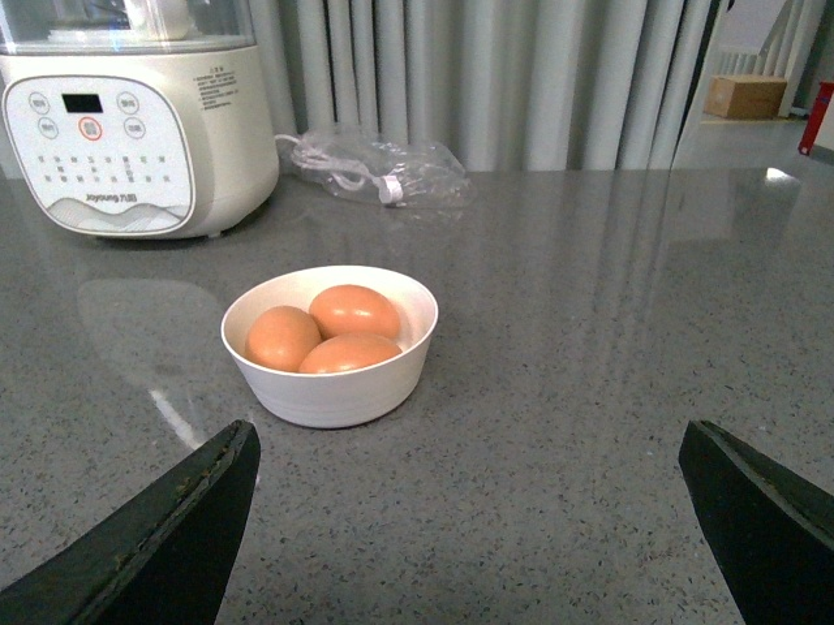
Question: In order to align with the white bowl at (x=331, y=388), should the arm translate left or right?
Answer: Left.

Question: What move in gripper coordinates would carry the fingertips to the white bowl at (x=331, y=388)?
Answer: Left 49 mm, down 83 mm, forward 122 mm.

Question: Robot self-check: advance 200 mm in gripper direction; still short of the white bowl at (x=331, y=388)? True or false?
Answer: False.

